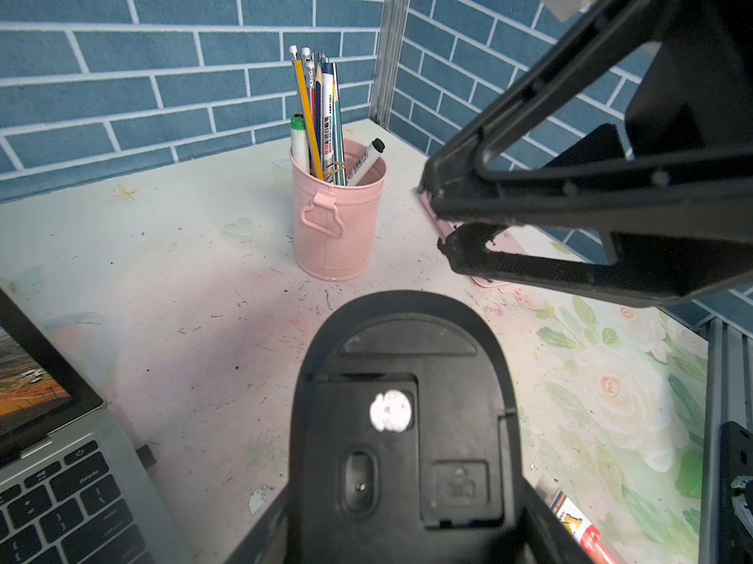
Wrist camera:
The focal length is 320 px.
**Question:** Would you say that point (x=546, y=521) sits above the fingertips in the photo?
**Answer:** No.

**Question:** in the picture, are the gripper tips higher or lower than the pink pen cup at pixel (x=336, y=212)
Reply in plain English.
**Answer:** In the picture, the gripper tips appear lower than the pink pen cup at pixel (x=336, y=212).

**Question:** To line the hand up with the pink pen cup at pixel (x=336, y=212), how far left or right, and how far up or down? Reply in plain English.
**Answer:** The horizontal and vertical correction to target the pink pen cup at pixel (x=336, y=212) is 6.5 cm to the left and 2.4 cm up.

